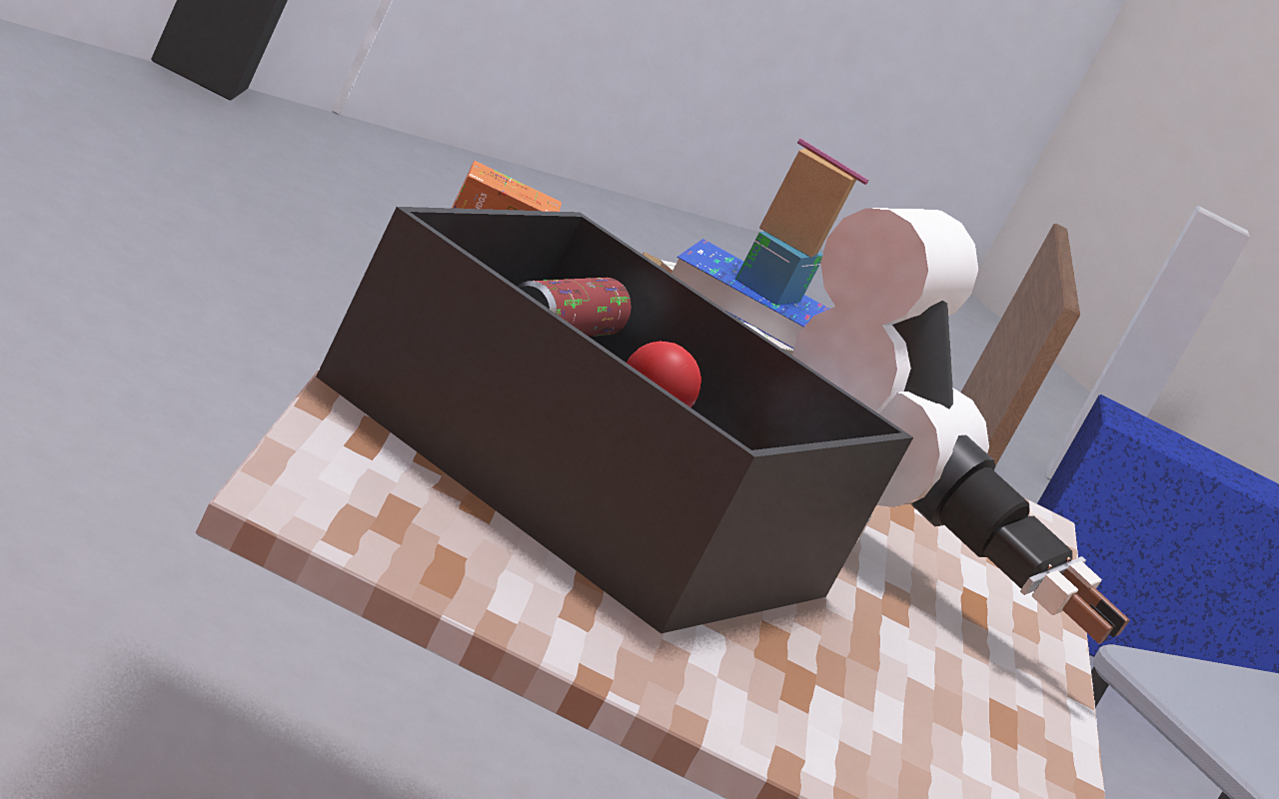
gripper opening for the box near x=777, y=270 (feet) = 0.2
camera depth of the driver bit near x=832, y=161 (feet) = 9.5
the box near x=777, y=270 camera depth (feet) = 9.5
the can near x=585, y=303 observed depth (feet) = 8.4
